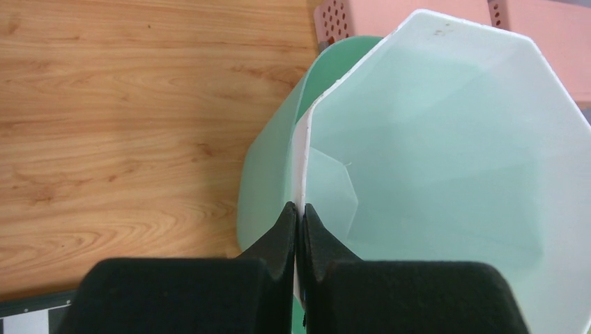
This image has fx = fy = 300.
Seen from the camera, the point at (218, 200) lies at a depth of 396mm.
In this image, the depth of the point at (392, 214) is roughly 304mm.
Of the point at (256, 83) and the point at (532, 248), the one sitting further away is the point at (256, 83).
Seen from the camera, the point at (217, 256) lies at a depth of 390mm.
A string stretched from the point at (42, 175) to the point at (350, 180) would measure 343mm.
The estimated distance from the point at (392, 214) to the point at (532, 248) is 118mm.
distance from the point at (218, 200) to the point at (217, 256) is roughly 73mm
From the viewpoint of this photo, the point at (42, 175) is 332mm away.
